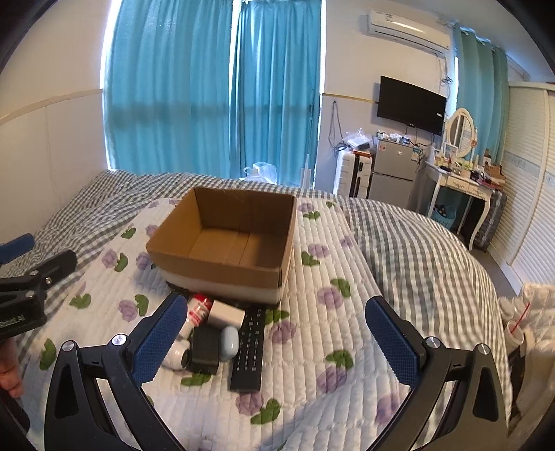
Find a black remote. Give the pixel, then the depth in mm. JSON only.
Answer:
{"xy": [248, 349], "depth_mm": 275}

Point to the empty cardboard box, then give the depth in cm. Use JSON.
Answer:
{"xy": [229, 239], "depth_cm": 46.5}

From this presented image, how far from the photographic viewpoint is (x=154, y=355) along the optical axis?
0.065 m

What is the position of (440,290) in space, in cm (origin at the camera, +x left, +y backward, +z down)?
(-25.9, -25.9, 9.1)

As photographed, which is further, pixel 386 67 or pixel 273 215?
pixel 386 67

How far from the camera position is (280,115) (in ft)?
6.733

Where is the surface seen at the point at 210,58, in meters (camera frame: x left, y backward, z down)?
(0.589, -1.356, -1.542)

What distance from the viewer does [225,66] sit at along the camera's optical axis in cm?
159.8

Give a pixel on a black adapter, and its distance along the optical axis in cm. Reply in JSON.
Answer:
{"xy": [205, 347], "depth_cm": 25.6}

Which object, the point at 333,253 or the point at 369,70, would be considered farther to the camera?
the point at 369,70

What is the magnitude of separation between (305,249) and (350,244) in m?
0.101

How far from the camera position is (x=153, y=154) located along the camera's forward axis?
1.216m

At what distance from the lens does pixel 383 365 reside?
198mm

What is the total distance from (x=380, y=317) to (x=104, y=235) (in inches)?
19.68

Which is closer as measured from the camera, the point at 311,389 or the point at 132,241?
the point at 311,389

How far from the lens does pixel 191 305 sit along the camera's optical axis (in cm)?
30.3

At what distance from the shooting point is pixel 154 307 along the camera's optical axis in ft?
1.064

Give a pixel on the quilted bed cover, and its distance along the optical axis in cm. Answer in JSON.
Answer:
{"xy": [312, 350], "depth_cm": 27.3}

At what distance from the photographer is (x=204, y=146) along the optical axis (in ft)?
5.667

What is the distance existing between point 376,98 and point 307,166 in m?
1.073

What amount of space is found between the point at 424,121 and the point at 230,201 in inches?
84.67
